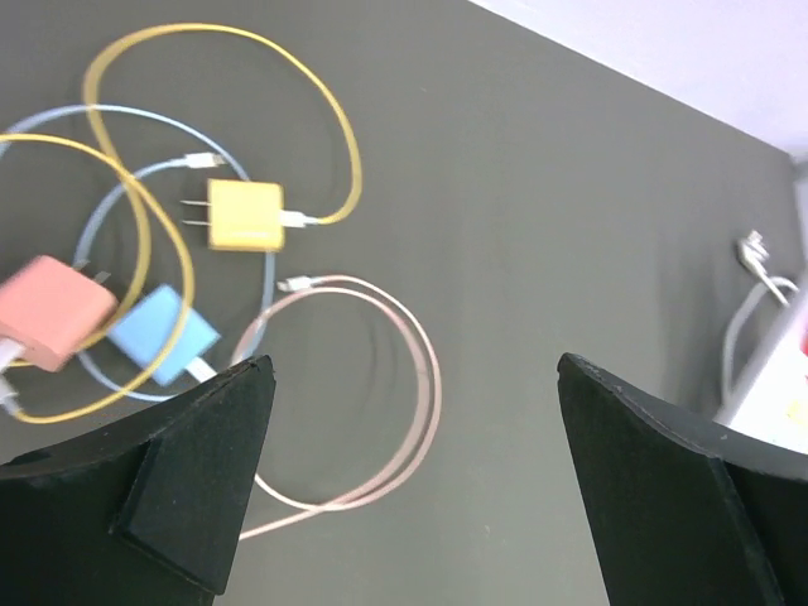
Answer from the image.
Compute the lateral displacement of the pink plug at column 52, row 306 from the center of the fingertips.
left: 18.0 cm
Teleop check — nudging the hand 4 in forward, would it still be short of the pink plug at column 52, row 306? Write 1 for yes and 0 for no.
0
